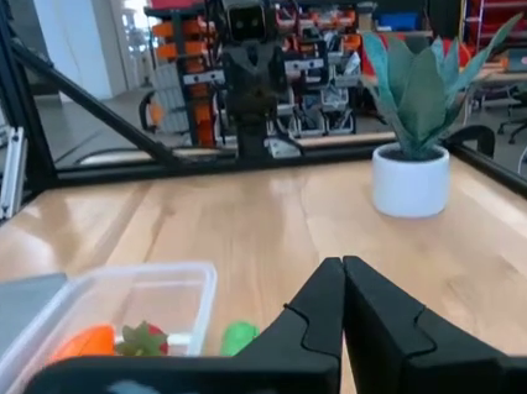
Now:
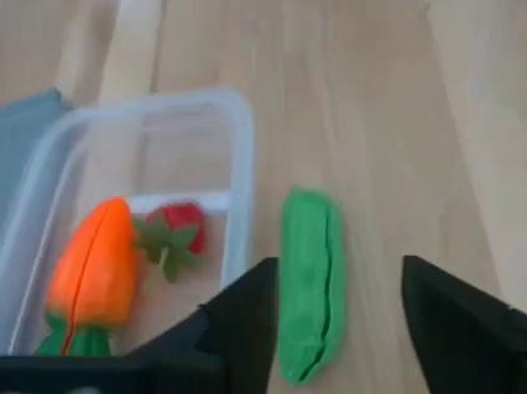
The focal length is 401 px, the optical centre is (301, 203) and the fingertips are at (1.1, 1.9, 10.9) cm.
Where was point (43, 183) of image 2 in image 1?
[52, 317]
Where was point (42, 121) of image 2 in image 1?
[54, 284]
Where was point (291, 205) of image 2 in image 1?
[231, 328]
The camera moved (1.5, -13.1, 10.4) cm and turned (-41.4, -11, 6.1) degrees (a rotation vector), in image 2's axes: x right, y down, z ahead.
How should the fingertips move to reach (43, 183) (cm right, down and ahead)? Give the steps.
Same point in image 1: (52, 317)
Lens distortion: small
Corrected for the turn = (52, 317) rotated by (41.4, 11, -6.1) degrees = (139, 37)
Disparity in y = 37 − 183 = -146 px
Pixels from centre = 37 − 203 = -166 px
Depth = (focal length × move down − pixels from centre × move ahead) ÷ disparity = (401 × (-13.1) − (-166) × 10.4) ÷ (-146) = (-5253.1 − (-1726.4)) ÷ (-146) = -3526.7 ÷ (-146) = 24.2 cm
Right of the camera = (x − centre x) × depth ÷ focal length = (43 − 301) × 24.2 ÷ 401 = -15.6 cm
Down from the camera = (y − centre y) × depth ÷ focal length = (183 − 203) × 24.2 ÷ 401 = -1.2 cm
From the fingertips = (right, down, depth) − fingertips = (-15.6, -1.2, 24.2) − (1.1, 1.9, 10.9) = (-16.7, -3.1, 13.3) cm
Would closing now pinch that exact spot? no
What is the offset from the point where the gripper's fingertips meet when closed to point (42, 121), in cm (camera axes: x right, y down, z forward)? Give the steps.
Same point in image 1: (54, 284)
Lens distortion: small
Corrected for the turn = (54, 284) rotated by (41.4, 11, -6.1) degrees = (127, 3)
Disparity in y = 3 − 121 = -118 px
Pixels from centre = 3 − 203 = -200 px
Depth = (focal length × move down − pixels from centre × move ahead) ÷ disparity = (401 × (-13.1) − (-200) × 10.4) ÷ (-118) = (-5253.1 − (-2080)) ÷ (-118) = -3173.1 ÷ (-118) = 26.9 cm
Right of the camera ≈ -17.6 cm
Down from the camera ≈ -5.6 cm
From the fingertips = (right, down, depth) − fingertips = (-17.6, -5.6, 26.9) − (1.1, 1.9, 10.9) = (-18.7, -7.5, 16.0) cm
Would closing now pinch that exact spot? no
